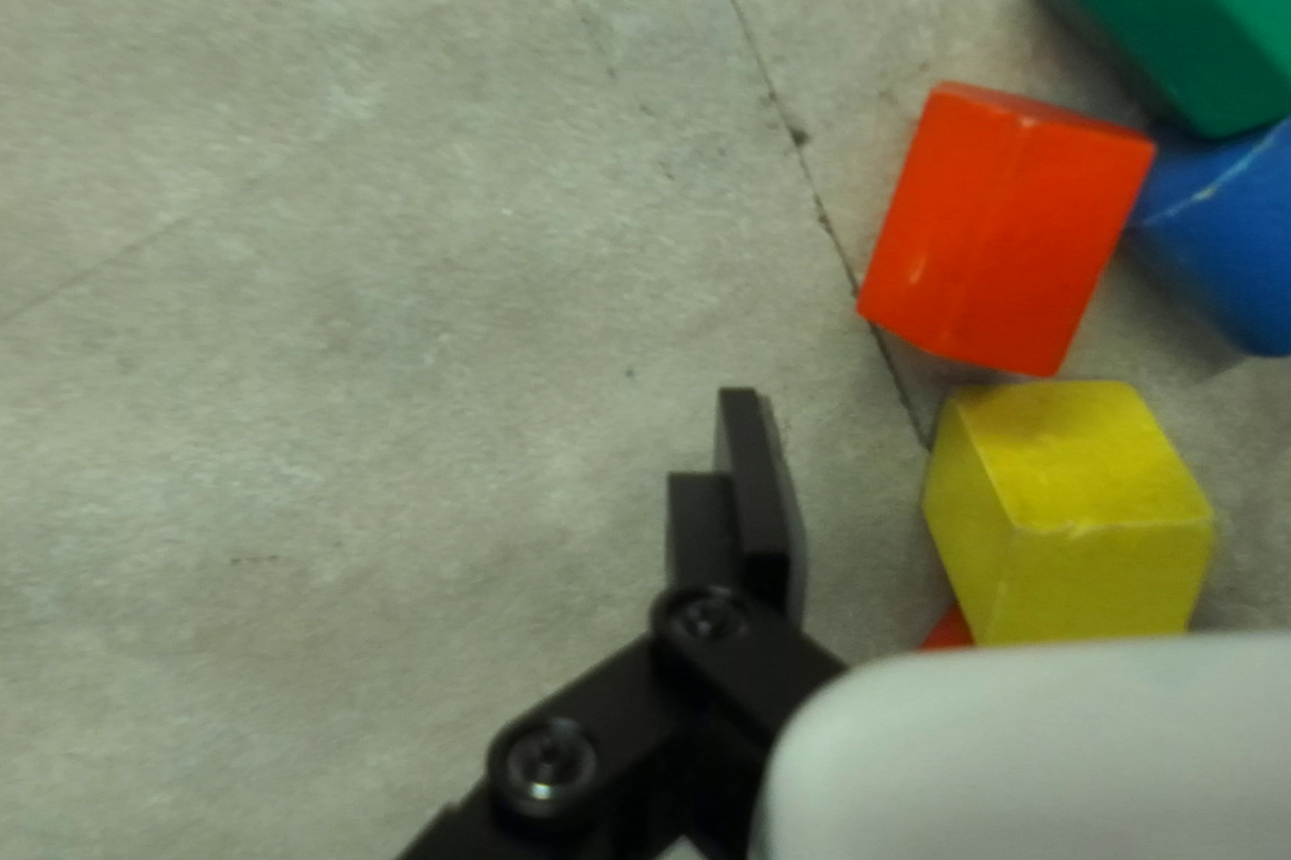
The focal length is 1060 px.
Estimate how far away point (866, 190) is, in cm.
19.9
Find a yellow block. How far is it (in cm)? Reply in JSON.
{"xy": [1072, 506], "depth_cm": 19.1}
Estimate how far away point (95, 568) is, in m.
0.228
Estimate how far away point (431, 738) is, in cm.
25.2
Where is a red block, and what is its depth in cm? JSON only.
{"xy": [1007, 231], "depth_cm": 16.6}
